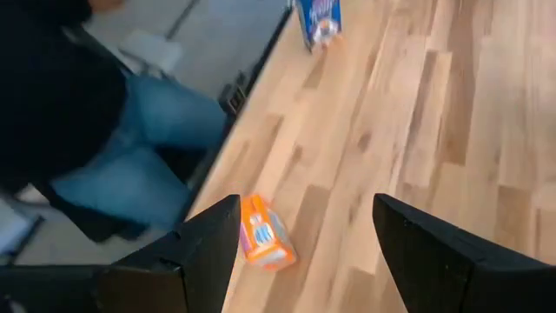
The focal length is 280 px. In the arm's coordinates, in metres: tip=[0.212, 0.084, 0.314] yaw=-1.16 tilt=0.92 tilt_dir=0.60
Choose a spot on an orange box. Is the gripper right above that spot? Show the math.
Orange box: pixel (265, 243)
Going straight down, the gripper lands at: (347, 290)
Offset right in the image ≈ -0.079 m
Offset up in the image ≈ 0.038 m
Image right, in the arm's axes = (cos(yaw), sin(yaw)) = (cos(-1.16), sin(-1.16)) = (0.399, -0.917)
Image up, in the arm's axes = (-sin(yaw), cos(yaw)) = (0.917, 0.399)
Move = offset right · image right + offset up · image up = -0.079 · (0.399, -0.917) + 0.038 · (0.917, 0.399) = (0.003, 0.088) m
New position = tip + move = (0.212, 0.084) + (0.003, 0.088) = (0.215, 0.172) m
Distance to move = √(0.003² + 0.088²) = 0.088 m
Lined up (within 0.02 m)? 0.088 ≥ 0.02, so no
